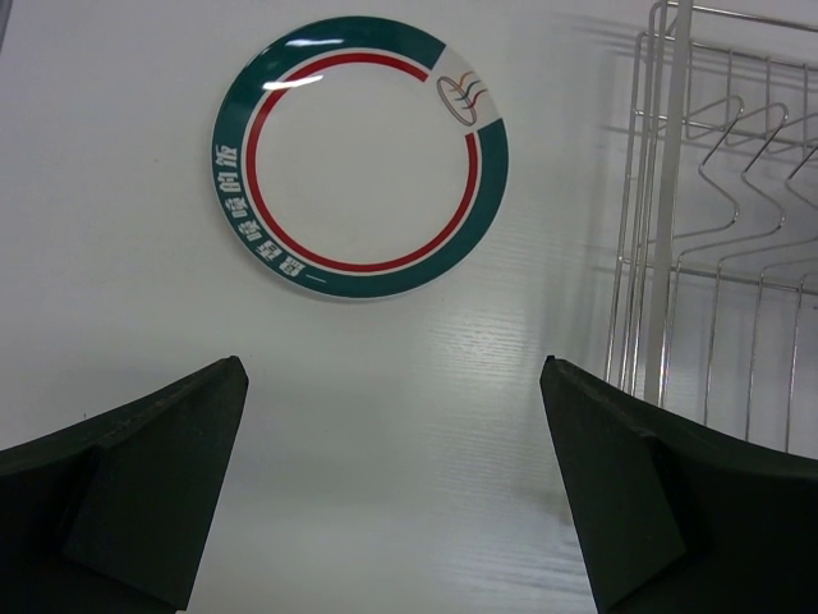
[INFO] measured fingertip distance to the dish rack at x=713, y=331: 30.5 cm
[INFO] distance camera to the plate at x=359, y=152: 35.0 cm
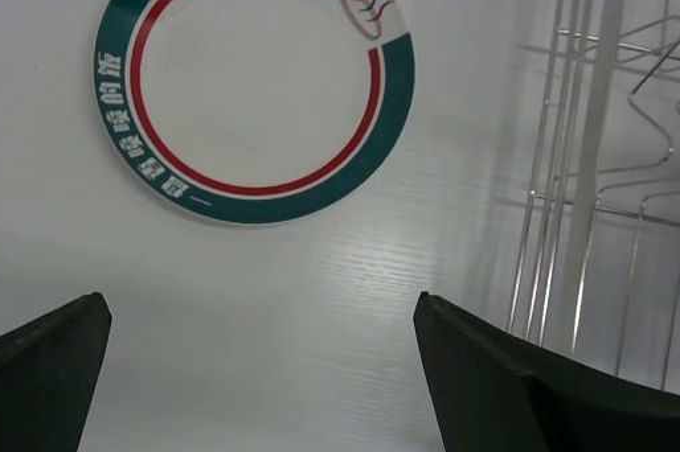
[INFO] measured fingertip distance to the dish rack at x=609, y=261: 29.2 cm
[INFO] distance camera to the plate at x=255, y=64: 33.4 cm
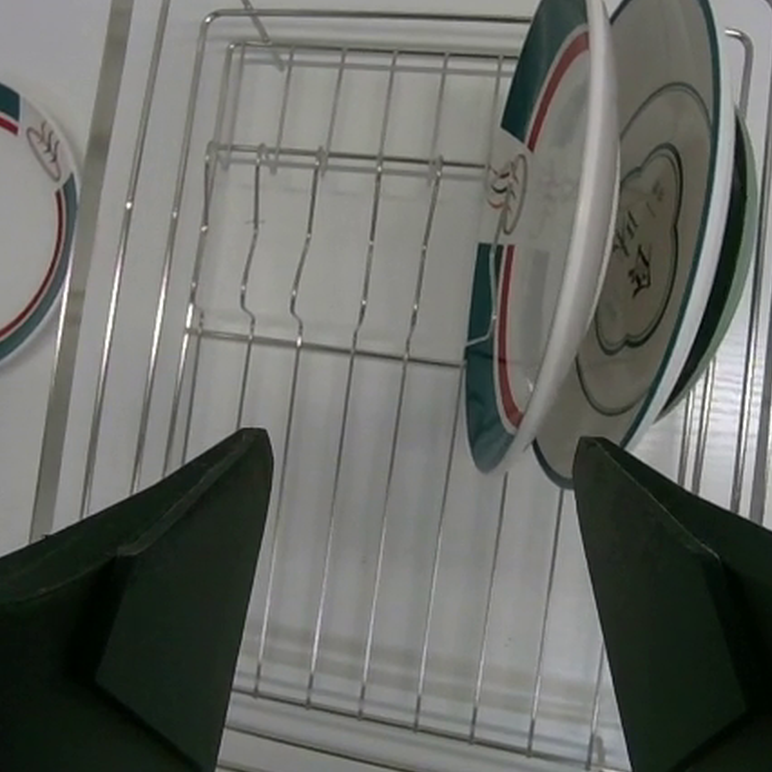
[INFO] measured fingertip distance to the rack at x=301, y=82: 34.4 cm
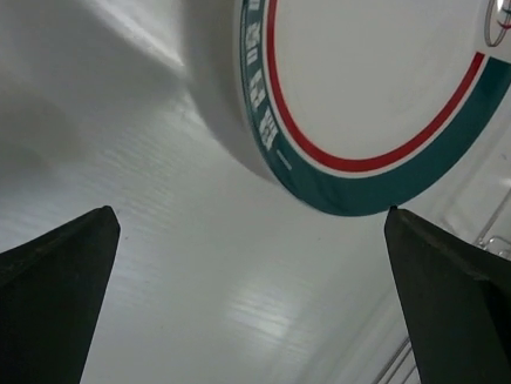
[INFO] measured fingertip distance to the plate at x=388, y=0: 12.6 cm
